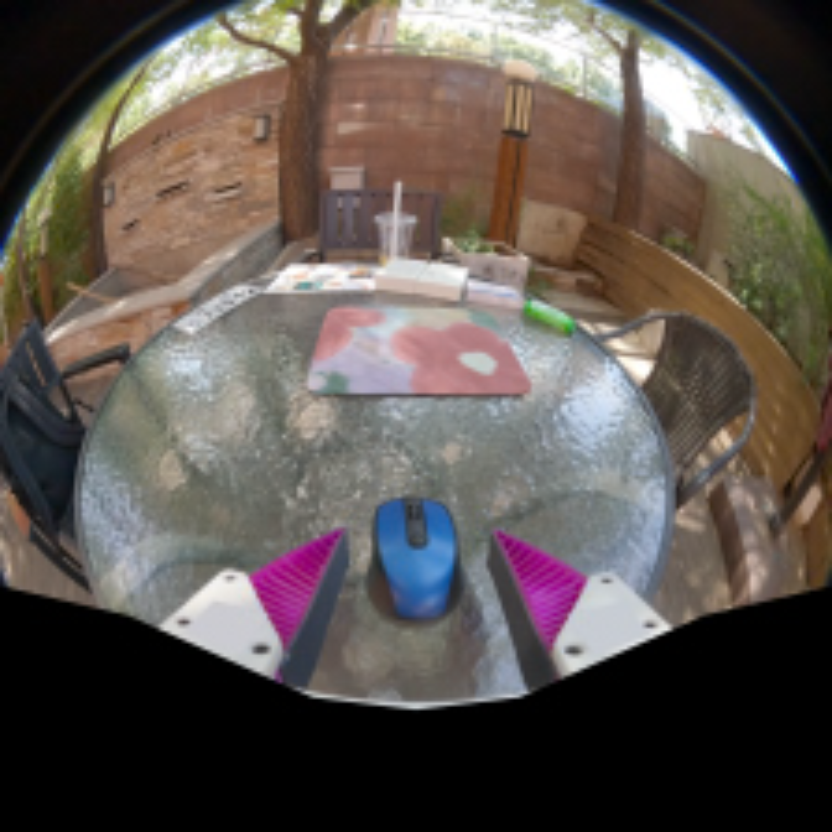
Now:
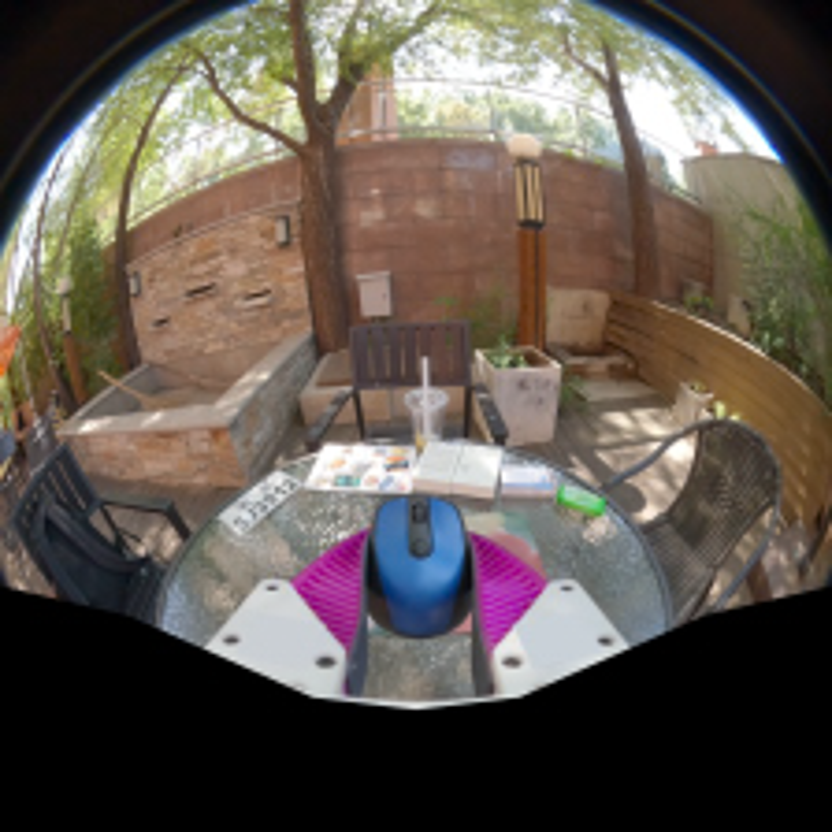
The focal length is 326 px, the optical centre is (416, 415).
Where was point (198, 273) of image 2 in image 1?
[172, 173]
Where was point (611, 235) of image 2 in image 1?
[596, 166]
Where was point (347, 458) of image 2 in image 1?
[310, 272]
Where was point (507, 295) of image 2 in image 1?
[481, 200]
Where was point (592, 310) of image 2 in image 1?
[566, 227]
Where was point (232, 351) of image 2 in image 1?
[197, 243]
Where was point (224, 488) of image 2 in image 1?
hidden
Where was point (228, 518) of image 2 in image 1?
[180, 324]
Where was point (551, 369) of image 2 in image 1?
[519, 261]
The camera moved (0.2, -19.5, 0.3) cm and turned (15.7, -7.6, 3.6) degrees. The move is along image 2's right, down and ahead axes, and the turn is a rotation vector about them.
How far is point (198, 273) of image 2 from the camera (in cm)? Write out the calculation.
Match in image 1: (172, 173)
Lens distortion: too large to triangulate
Depth by eye ≈ 268.8 cm
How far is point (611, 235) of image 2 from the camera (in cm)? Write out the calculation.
Match in image 1: (596, 166)
Lens distortion: too large to triangulate
Depth by eye ≈ 283.1 cm
